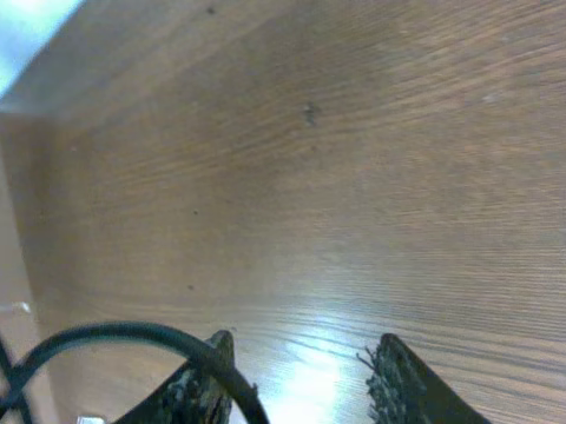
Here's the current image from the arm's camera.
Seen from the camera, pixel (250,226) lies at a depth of 346 mm.
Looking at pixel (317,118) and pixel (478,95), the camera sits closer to pixel (478,95).
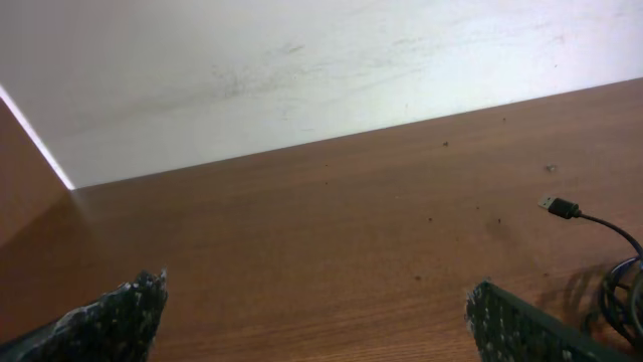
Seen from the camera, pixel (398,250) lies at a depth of 334 mm.
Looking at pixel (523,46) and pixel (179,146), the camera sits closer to pixel (523,46).
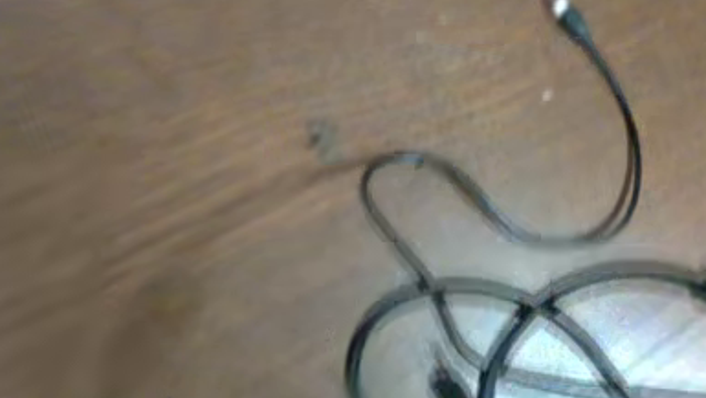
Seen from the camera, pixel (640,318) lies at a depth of 311 mm.
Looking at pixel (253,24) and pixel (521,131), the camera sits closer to pixel (253,24).
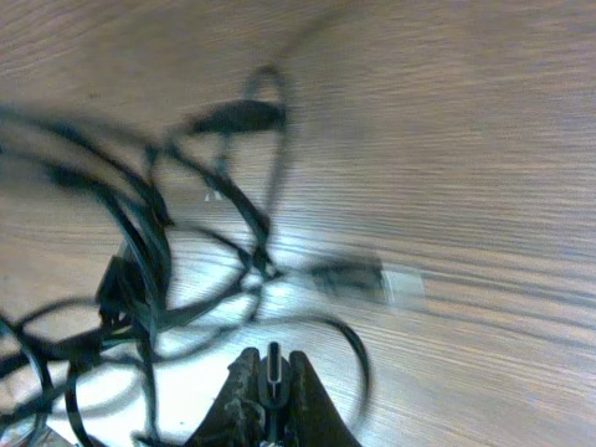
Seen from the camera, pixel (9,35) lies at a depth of 321 mm.
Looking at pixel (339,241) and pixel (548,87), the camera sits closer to pixel (548,87).
